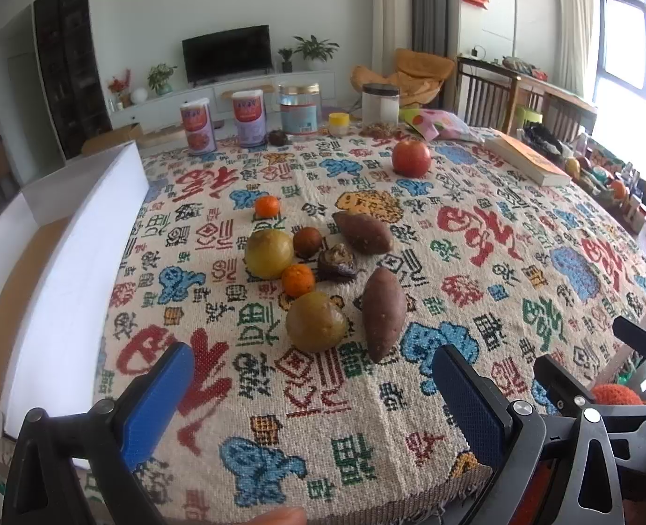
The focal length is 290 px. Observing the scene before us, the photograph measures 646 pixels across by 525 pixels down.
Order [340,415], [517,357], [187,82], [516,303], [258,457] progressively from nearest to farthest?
[258,457], [340,415], [517,357], [516,303], [187,82]

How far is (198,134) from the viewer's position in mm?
523

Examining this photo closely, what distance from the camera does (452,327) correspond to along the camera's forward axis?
0.247m

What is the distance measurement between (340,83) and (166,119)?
1.823 m

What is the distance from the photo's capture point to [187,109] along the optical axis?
485mm

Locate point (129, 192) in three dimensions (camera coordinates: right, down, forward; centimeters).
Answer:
(-29.2, -10.8, 35.9)

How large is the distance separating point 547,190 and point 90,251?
0.766 metres

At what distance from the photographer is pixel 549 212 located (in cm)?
39.8

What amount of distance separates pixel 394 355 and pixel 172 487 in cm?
21.0

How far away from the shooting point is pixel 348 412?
196mm

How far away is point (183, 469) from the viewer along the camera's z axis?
0.509 feet

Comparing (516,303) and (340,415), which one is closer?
(340,415)

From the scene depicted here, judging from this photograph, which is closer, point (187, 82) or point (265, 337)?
point (265, 337)

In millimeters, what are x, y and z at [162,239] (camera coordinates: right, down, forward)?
(-219, -32, 350)

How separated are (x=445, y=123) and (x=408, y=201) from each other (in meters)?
0.346

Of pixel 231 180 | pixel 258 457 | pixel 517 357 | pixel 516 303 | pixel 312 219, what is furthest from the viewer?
pixel 231 180

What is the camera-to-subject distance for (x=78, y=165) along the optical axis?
0.357 meters

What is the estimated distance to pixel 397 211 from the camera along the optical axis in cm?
38.1

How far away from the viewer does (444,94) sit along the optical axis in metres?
2.152

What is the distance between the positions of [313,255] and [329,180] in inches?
7.19

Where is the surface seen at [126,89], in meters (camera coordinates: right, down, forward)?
(-2.028, -1.815, 2.083)

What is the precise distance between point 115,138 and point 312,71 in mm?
2038

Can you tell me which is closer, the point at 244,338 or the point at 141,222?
the point at 244,338
